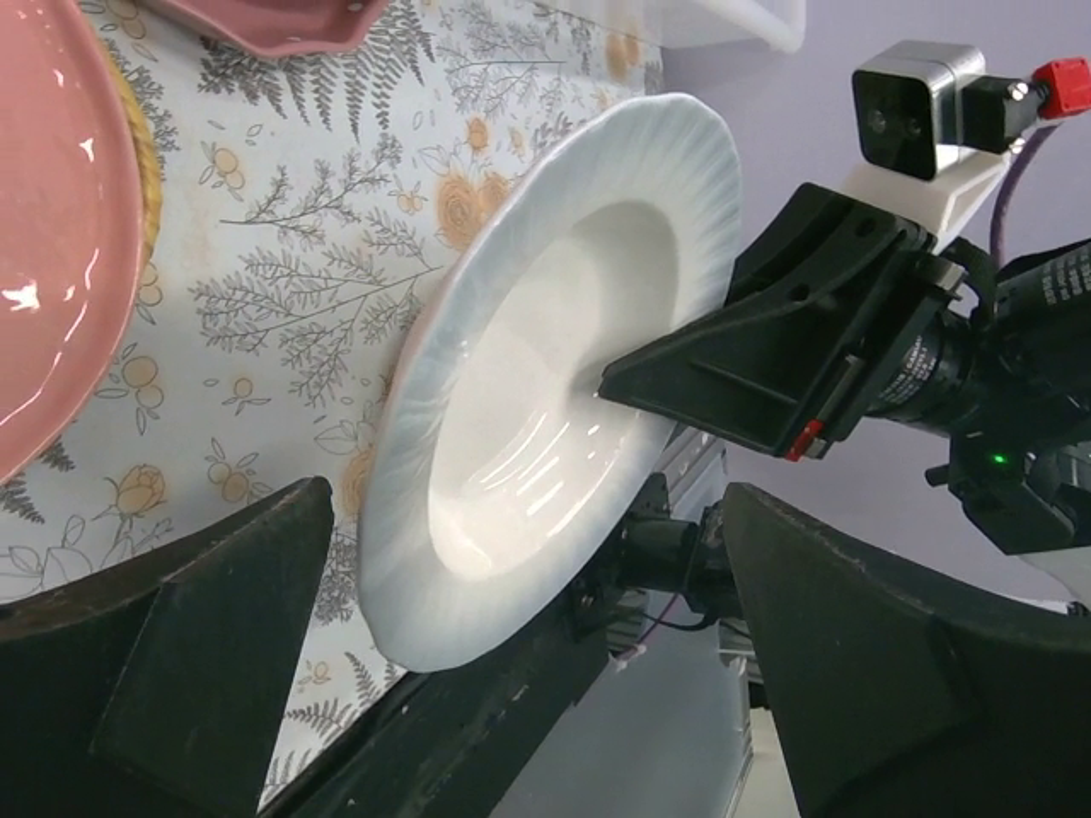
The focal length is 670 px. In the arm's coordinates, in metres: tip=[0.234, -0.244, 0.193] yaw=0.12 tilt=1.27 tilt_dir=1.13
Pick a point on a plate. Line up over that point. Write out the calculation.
Plate: pixel (505, 472)
Where the gripper would land: (116, 479)
Offset right in the picture: about 0.072 m
Offset up in the picture: about 0.003 m
Picture right, in the arm's axes = (cos(yaw), sin(yaw)) = (cos(0.12), sin(0.12)) = (0.993, 0.120)
Picture up, in the arm's axes = (-sin(yaw), cos(yaw)) = (-0.120, 0.993)
Move = offset right * picture right + offset up * picture up = 0.072 * (0.993, 0.120) + 0.003 * (-0.120, 0.993) = (0.071, 0.012) m
New position = tip + move = (0.234, -0.244) + (0.071, 0.012) = (0.305, -0.232) m
Length of the move = sqrt(0.071^2 + 0.012^2) = 0.072 m
Already lined up (within 0.02 m)? 0.072 >= 0.02, so no
